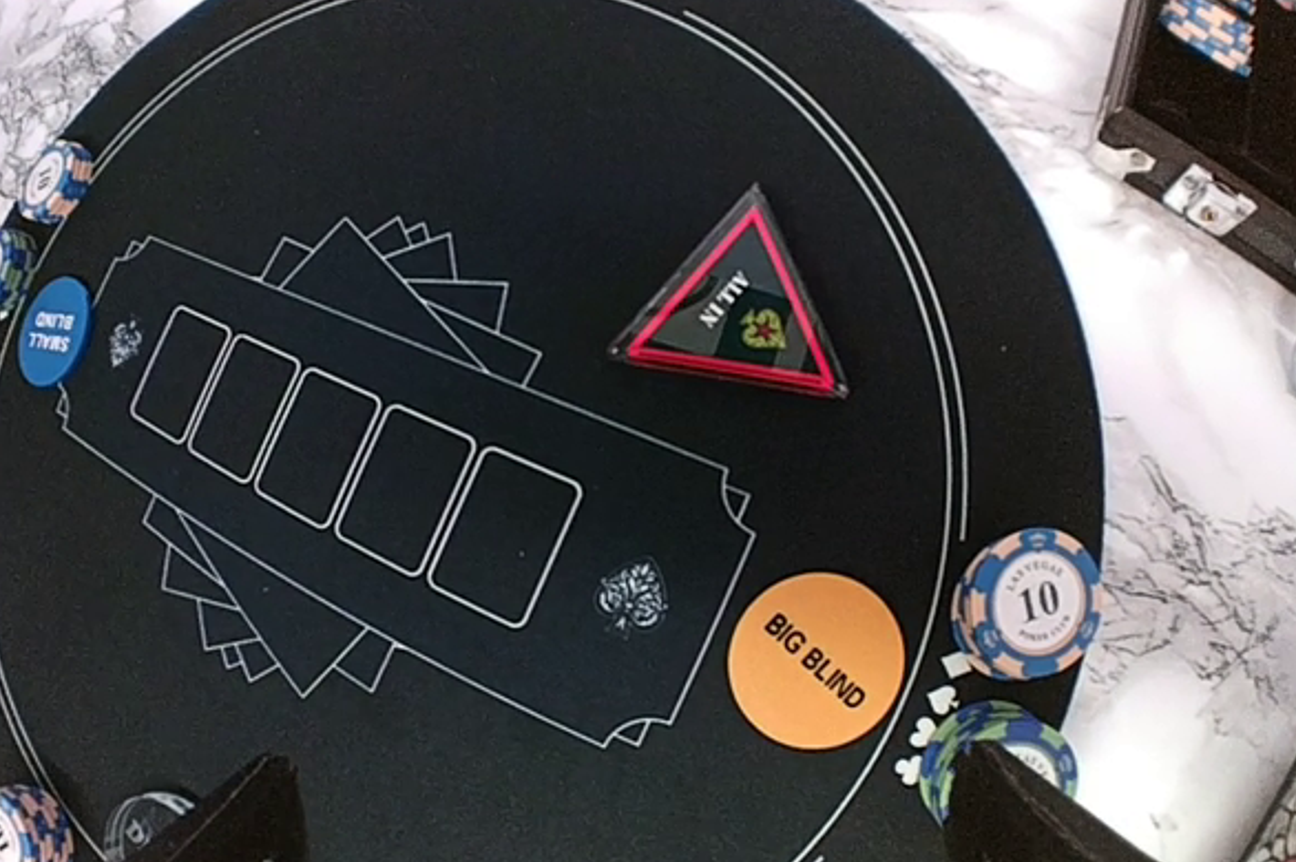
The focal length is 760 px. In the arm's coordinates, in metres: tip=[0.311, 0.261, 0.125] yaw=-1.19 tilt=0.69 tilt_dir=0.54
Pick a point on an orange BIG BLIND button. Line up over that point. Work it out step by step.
Orange BIG BLIND button: at (819, 646)
Going straight down, the gripper lands at: (681, 698)
Offset right in the picture ≈ 0.039 m
Offset up in the picture ≈ 0.014 m
Picture right, in the arm's axes = (cos(yaw), sin(yaw)) = (cos(-1.19), sin(-1.19)) = (0.372, -0.928)
Picture up, in the arm's axes = (-sin(yaw), cos(yaw)) = (0.928, 0.372)
Move = offset right × picture right + offset up × picture up = 0.039 × (0.372, -0.928) + 0.014 × (0.928, 0.372) = (0.028, -0.031) m
Target = tip + move = (0.311, 0.261) + (0.028, -0.031) = (0.339, 0.230) m
Distance to move = √(0.028² + (-0.031)²) = 0.042 m
Already lined up (within 0.02 m)? 0.042 ≥ 0.02, so no
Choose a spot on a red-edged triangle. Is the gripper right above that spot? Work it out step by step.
Red-edged triangle: at (735, 317)
Going straight down, the gripper lands at: (681, 698)
Offset right in the picture ≈ 0.019 m
Offset up in the picture ≈ 0.108 m
Picture right, in the arm's axes = (cos(yaw), sin(yaw)) = (cos(-1.19), sin(-1.19)) = (0.372, -0.928)
Picture up, in the arm's axes = (-sin(yaw), cos(yaw)) = (0.928, 0.372)
Move = offset right × picture right + offset up × picture up = 0.019 × (0.372, -0.928) + 0.108 × (0.928, 0.372) = (0.107, 0.023) m
Target = tip + move = (0.311, 0.261) + (0.107, 0.023) = (0.418, 0.284) m
Distance to move = √(0.107² + 0.023²) = 0.109 m
Lined up (within 0.02 m)? 0.109 ≥ 0.02, so no
